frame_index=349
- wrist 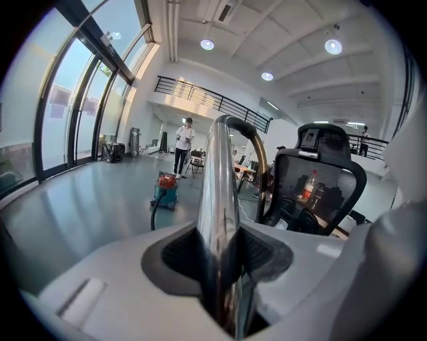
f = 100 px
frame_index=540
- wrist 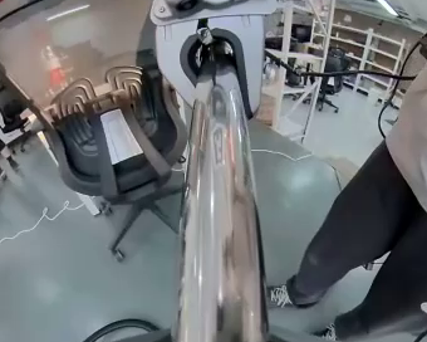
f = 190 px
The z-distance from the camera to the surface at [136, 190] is 0.71 m.
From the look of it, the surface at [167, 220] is 0.96 m from the camera.
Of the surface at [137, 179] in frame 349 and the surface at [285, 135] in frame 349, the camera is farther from the surface at [285, 135] in frame 349.
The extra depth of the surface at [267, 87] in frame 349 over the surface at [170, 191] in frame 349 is 3.28 m.
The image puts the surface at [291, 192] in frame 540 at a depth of 1.25 m.
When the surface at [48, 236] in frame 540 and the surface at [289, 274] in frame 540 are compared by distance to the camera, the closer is the surface at [289, 274] in frame 540.
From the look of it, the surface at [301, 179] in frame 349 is 0.42 m from the camera.
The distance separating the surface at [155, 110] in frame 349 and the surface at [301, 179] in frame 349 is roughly 6.14 m.
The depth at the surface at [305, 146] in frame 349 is 0.35 m.
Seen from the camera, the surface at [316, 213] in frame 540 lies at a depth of 1.09 m.
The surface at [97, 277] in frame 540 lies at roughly 0.80 m from the camera.
